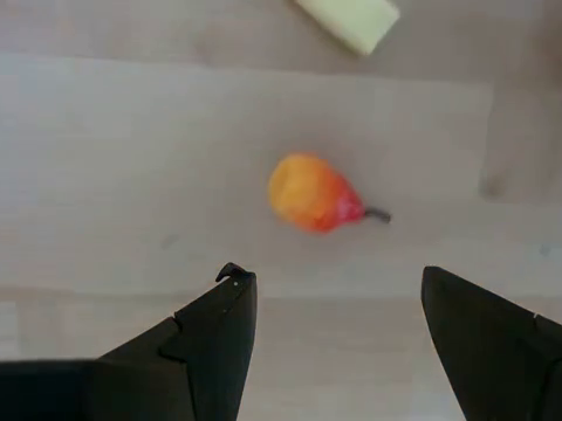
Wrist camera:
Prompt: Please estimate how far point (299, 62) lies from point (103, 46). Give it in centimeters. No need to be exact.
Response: Best guess: 7 cm.

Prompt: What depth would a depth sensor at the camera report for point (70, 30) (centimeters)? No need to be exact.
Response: Depth: 13 cm.

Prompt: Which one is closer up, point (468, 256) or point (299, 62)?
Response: Point (299, 62) is closer to the camera.

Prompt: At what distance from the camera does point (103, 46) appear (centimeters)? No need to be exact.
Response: Its depth is about 14 cm.

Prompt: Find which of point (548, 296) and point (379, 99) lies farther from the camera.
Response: I'd go with point (548, 296).

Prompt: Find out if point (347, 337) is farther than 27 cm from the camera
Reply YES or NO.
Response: NO

